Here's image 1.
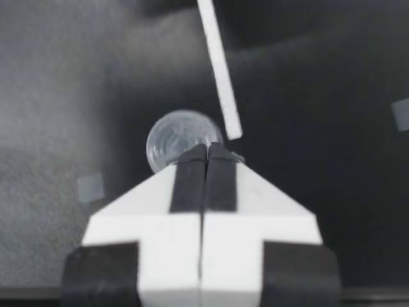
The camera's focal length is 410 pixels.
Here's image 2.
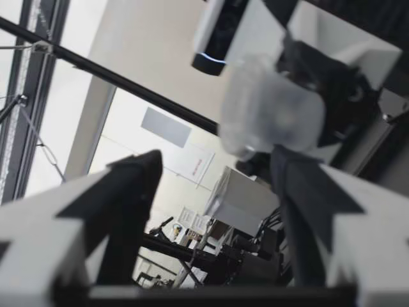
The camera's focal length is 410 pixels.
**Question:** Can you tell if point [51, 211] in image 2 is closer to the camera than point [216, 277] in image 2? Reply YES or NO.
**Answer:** YES

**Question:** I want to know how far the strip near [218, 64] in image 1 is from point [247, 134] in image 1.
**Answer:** 5.5cm

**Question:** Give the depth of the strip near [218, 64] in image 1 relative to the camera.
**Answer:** 28.5cm

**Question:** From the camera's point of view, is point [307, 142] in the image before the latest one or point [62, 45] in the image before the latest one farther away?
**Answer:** point [62, 45] in the image before the latest one

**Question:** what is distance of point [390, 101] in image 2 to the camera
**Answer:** 63.7cm

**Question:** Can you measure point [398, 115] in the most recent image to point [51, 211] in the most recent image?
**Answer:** 59.9cm

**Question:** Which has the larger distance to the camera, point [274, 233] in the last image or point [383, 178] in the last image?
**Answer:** point [274, 233] in the last image

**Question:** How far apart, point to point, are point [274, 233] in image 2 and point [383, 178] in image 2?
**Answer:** 39.9cm

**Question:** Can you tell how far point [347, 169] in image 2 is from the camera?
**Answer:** 75.2cm

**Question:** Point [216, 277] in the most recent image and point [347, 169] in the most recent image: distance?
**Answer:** 32.6cm

